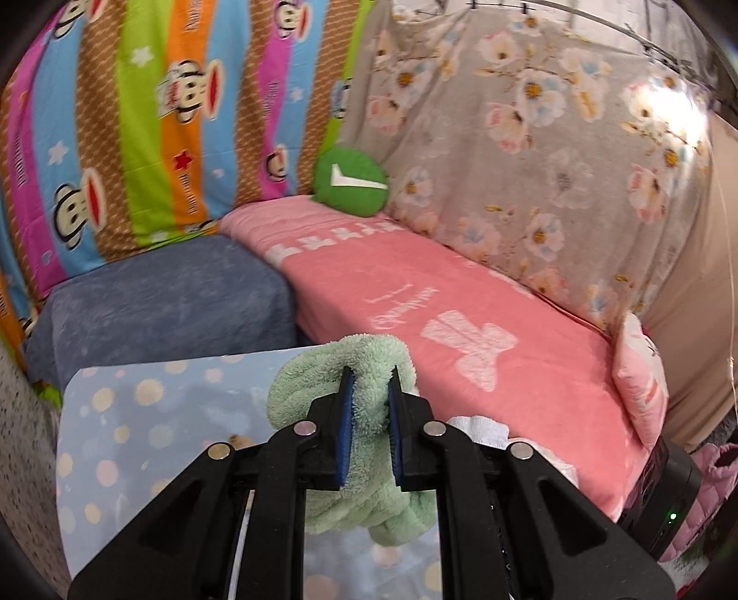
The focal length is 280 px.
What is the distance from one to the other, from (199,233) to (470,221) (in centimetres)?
104.7

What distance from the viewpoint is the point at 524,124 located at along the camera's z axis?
76.8 centimetres

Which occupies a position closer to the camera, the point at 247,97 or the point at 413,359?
the point at 413,359

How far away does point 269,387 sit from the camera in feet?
1.57

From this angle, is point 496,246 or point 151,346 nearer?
point 151,346

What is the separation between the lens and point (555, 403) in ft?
1.80

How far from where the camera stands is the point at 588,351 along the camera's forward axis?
751 mm

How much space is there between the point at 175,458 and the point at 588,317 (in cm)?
130.4

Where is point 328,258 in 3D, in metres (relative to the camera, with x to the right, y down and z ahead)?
(-0.124, -0.124, 0.843)

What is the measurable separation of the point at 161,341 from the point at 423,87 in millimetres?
1242

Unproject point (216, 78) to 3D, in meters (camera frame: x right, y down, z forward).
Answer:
(-0.443, -0.637, 0.538)

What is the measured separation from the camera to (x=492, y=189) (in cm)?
95.2

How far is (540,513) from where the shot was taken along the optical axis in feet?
0.13

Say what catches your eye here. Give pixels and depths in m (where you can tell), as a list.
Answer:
- blue dotted table (139, 425)
- blue-grey cushion (162, 296): 0.599 m
- fluffy green cloth (318, 388)

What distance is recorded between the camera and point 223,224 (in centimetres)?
92.9

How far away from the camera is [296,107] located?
864 mm

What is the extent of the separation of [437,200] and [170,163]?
3.315 ft
